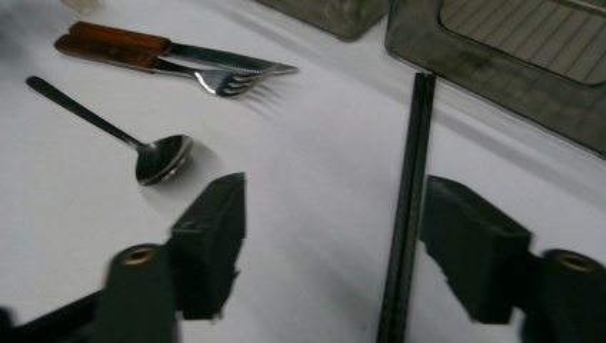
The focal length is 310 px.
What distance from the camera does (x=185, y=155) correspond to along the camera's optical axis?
16.3cm

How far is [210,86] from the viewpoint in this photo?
212 mm

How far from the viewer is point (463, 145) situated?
0.168 metres

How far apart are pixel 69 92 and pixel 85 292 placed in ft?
0.524

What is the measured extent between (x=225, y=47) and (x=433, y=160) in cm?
17.3

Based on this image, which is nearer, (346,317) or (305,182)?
(346,317)

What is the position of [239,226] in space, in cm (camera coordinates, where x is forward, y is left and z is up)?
(9.1, 1.8, -1.6)

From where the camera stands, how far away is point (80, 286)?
15.0 cm

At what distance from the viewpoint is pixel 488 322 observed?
7.3cm

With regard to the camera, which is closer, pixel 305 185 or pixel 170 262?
pixel 170 262

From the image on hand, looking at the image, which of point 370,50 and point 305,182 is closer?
point 305,182

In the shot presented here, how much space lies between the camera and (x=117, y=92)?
22.4 centimetres

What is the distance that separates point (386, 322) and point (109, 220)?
0.492 ft

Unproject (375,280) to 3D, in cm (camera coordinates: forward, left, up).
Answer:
(13.6, -3.2, -4.8)

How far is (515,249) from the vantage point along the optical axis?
0.066m

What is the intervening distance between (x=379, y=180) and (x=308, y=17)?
0.476 ft

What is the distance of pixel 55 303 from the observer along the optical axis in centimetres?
14.7

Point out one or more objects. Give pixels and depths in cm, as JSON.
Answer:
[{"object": "long black stick", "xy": [409, 207], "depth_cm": 15.0}]
